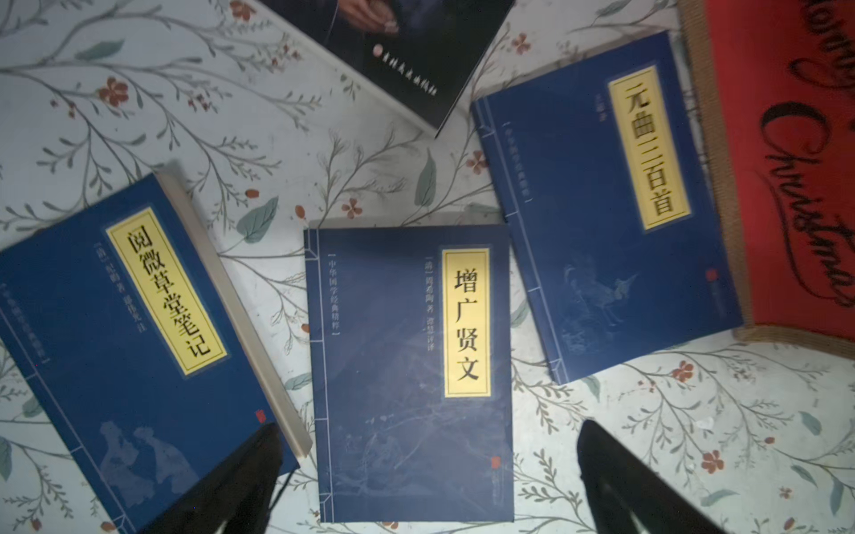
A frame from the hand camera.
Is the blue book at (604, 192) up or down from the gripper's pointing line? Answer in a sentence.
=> In the gripper's own frame, the vertical direction toward the blue book at (604, 192) is up.
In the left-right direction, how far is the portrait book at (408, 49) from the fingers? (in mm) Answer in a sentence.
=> Laterally, the portrait book at (408, 49) lies away from the gripper tips by 11 millimeters to the left.
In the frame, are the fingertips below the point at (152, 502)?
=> No.
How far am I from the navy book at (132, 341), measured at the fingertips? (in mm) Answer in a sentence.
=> Distance from the claw tips to the navy book at (132, 341) is estimated at 197 millimeters.
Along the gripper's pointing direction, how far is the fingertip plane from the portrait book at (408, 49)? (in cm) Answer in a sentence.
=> Depth-wise, along the approach, the portrait book at (408, 49) lies in front of the fingers by 14.6 centimeters.
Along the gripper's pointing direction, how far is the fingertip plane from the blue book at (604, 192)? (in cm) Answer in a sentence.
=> The approach depth from the fingertips to the blue book at (604, 192) is about 13.1 centimeters.
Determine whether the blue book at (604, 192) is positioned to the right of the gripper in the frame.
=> yes
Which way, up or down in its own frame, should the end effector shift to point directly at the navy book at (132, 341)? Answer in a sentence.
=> For pointing at the navy book at (132, 341), the required vertical shift in the tool frame is down.
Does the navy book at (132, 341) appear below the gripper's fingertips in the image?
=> No.
